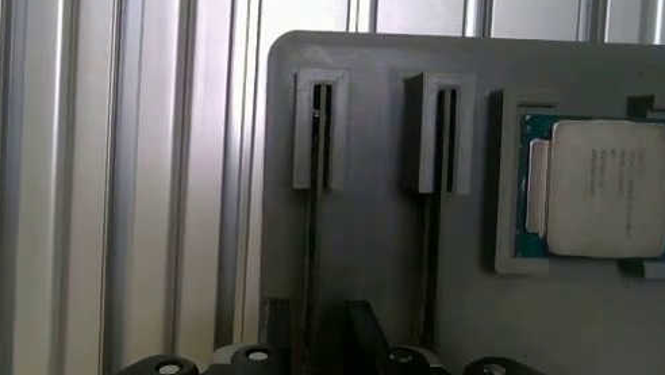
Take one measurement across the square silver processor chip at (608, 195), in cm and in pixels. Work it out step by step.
True size ≈ 4.2 cm
Edge pixels: (605, 258), (612, 121)
Apparent size = √((612 - 605)² + (258 - 121)²) = 137 px
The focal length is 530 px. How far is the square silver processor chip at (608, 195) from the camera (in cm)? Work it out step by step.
Depth = focal length · true size / apparent size = 530 · 4.2 / 137 = 16.2 cm
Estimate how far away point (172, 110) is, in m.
0.18
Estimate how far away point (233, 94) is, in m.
0.19
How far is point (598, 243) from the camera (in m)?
0.16
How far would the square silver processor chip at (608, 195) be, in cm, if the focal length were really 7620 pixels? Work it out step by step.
Depth = focal length · true size / apparent size = 7620 · 4.2 / 137 = 233.6 cm
